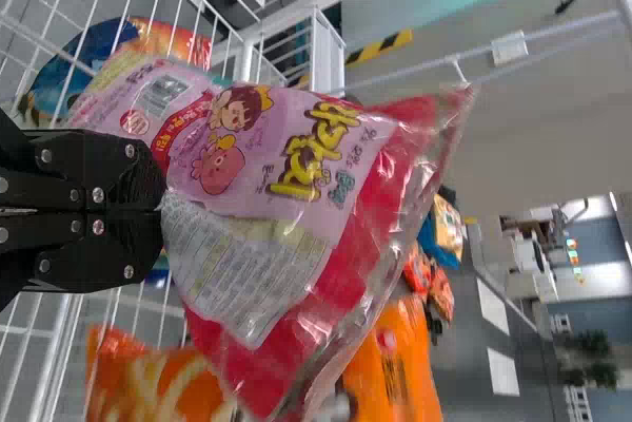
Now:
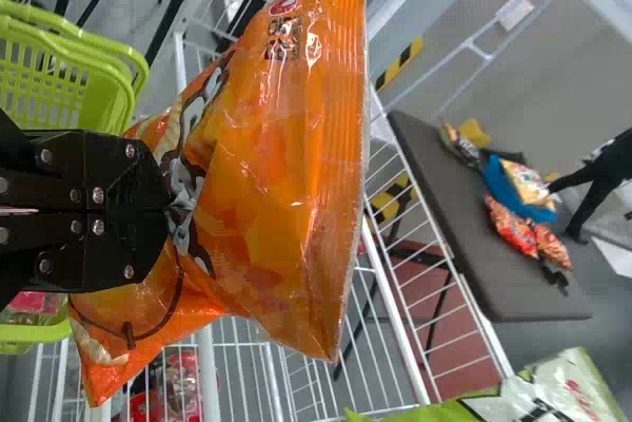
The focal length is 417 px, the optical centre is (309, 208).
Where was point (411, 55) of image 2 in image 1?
[395, 44]
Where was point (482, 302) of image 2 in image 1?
hidden
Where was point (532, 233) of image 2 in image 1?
[430, 276]
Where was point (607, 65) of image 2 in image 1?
[564, 142]
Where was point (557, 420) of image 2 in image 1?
out of view
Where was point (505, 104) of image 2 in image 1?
[460, 137]
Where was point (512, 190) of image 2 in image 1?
[431, 227]
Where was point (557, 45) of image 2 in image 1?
[532, 102]
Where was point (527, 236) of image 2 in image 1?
[424, 278]
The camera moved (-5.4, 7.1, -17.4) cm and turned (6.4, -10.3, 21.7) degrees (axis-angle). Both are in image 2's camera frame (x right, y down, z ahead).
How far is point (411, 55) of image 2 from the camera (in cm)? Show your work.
Same point in image 1: (395, 44)
Lens distortion: small
With the camera's turn undone = (395, 44) rotated by (-6.4, 10.3, -21.7) degrees = (410, 56)
Disparity in x = 410 - 411 = -1 px, too small to triangulate
Depth ≈ 210.8 cm
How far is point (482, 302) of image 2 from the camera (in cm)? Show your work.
Same point in image 1: hidden, so can't triangulate
Depth ≈ 106.0 cm
